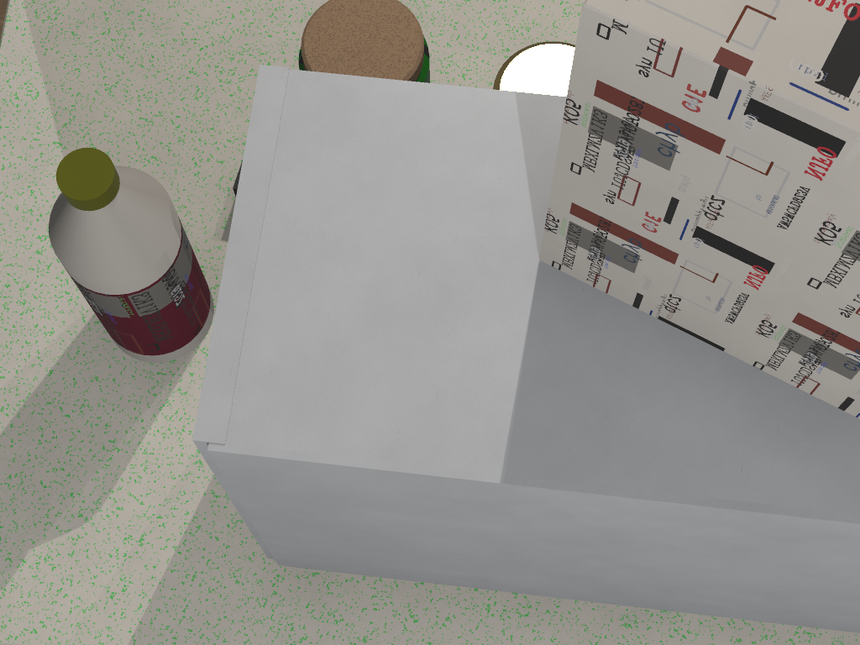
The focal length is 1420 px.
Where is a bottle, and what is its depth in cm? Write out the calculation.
Pixel: (129, 257)
Edge pixels: (78, 286), (179, 219)
Size in pixels = √((179 − 78)² + (286 − 219)²) = 121 px
Actual size ≈ 6.8 cm
Distance from the camera = focal length × actual size ÷ size in pixels = 1420 × 6.8 ÷ 121 = 79.8 cm
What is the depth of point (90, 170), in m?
0.73
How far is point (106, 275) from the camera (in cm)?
77.1
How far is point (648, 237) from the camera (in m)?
0.55
